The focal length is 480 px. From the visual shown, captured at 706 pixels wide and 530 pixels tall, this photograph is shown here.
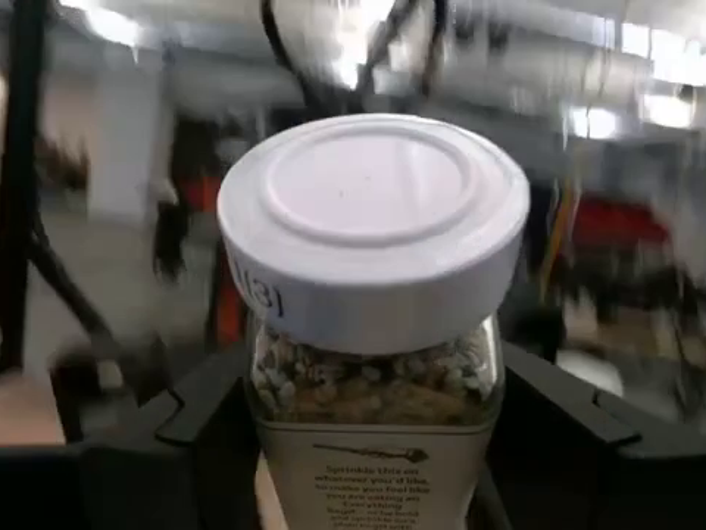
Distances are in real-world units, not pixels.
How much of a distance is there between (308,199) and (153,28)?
4.352m

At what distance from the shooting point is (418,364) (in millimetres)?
72

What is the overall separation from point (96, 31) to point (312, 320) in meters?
4.504

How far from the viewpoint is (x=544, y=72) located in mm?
3623

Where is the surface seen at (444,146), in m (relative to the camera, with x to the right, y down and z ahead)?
(0.015, -0.019, 0.078)

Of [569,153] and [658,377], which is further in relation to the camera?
[569,153]

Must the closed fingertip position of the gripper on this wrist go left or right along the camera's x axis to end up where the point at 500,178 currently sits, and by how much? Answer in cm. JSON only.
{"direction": "right", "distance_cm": 1.9}

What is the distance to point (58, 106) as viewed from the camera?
3.686m

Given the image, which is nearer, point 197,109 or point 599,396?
point 599,396

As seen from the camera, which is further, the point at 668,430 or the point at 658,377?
the point at 658,377

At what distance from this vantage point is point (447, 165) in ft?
0.245

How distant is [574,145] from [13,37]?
151.08 inches

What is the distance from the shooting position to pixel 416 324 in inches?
2.54

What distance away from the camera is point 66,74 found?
365.5 cm

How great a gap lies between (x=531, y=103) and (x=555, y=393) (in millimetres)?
4011

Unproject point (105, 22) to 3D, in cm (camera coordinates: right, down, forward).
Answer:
(-197.1, -192.4, 361.2)

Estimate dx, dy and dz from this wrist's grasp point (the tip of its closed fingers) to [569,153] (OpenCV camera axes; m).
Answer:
(1.635, -0.862, 3.606)

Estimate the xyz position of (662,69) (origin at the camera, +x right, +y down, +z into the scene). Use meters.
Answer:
(2.263, -1.430, 3.627)

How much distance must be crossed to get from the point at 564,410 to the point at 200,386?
0.054m

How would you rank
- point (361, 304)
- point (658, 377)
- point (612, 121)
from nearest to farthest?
1. point (361, 304)
2. point (658, 377)
3. point (612, 121)

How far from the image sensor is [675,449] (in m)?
0.059

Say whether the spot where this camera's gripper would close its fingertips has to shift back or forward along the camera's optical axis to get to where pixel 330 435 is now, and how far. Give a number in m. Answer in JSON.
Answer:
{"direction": "back", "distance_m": 0.033}

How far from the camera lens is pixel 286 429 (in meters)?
0.076

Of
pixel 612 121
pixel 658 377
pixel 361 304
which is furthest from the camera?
pixel 612 121

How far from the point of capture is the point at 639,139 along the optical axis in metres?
3.717

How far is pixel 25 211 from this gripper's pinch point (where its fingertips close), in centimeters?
61.8
